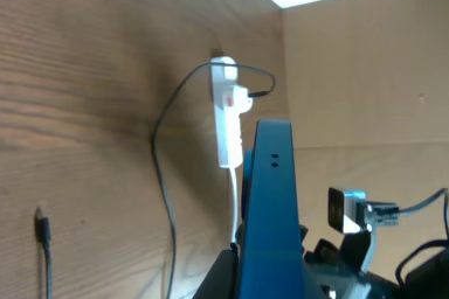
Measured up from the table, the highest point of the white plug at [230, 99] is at 5 centimetres.
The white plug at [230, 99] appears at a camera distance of 68 centimetres.
